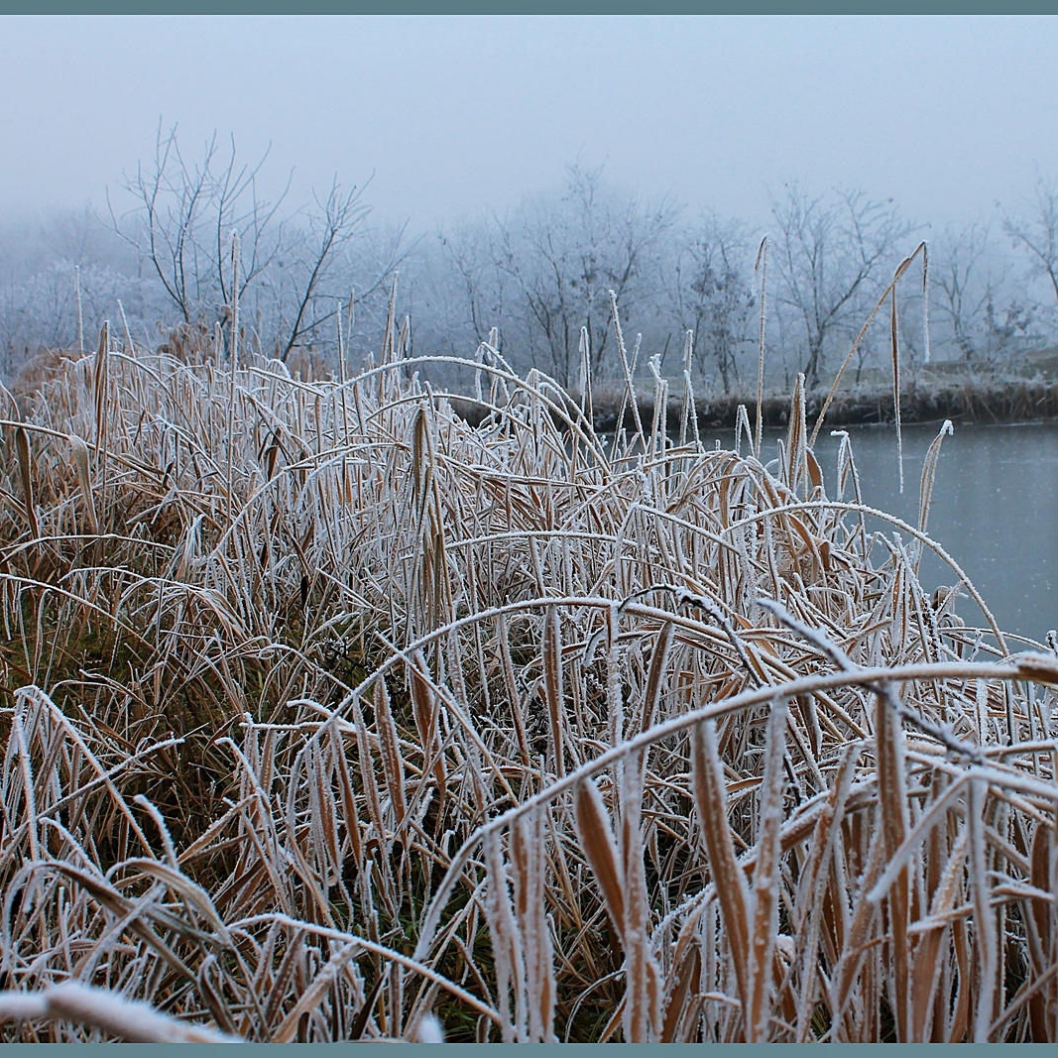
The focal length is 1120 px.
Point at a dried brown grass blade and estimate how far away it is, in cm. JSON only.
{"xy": [721, 851], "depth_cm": 126.0}
